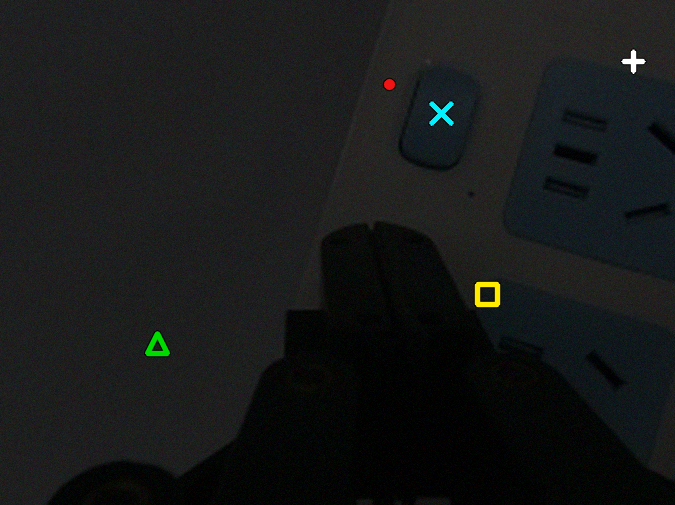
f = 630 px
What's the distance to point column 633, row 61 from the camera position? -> around 11.2 cm
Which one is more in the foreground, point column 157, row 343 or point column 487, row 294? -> point column 487, row 294
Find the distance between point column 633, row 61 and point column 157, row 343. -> around 11.7 cm
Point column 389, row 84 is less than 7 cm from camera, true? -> nope
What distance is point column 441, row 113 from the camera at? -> around 11.3 cm
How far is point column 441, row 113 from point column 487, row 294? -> around 3.4 cm
